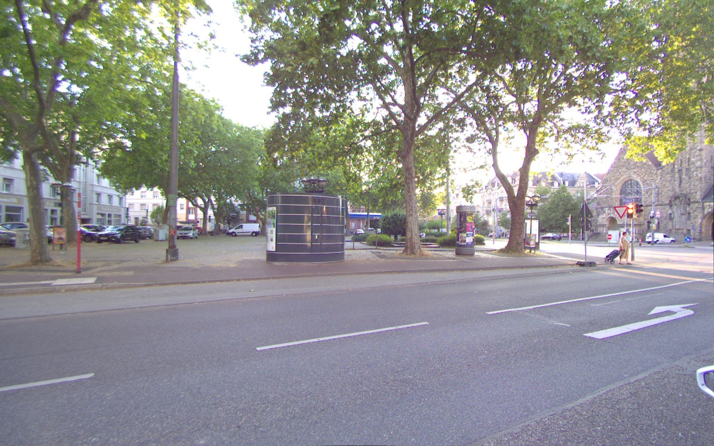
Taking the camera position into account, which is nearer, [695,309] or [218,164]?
[695,309]

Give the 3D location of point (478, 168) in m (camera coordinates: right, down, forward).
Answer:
(10.41, -4.77, 32.02)

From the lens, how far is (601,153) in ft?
79.5

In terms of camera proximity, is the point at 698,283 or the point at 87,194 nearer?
the point at 698,283

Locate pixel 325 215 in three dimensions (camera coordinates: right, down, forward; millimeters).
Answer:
(-1380, -427, 15014)

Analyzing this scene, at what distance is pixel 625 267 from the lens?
50.0 feet

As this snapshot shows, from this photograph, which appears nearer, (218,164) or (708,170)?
(218,164)

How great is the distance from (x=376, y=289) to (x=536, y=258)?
11.4 meters

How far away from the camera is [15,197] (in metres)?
44.0

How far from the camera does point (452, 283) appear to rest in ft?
36.1

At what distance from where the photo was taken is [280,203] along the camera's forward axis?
1445cm

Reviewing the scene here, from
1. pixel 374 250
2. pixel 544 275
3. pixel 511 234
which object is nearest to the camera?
pixel 544 275

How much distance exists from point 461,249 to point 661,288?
11855 millimetres

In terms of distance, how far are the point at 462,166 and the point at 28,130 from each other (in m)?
28.1

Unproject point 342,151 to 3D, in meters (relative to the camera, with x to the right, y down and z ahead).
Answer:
(-1.12, -4.64, 23.83)

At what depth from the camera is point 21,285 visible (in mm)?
9032

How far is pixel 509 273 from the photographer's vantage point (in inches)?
530

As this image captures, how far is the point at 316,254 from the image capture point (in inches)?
580

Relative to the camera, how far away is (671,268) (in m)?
14.7

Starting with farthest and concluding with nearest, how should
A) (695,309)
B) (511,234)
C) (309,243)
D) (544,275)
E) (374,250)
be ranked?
(511,234) → (374,250) → (309,243) → (544,275) → (695,309)

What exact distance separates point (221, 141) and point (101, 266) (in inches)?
1207

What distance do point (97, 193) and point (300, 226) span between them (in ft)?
206

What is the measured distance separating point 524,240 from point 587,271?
12.0 metres
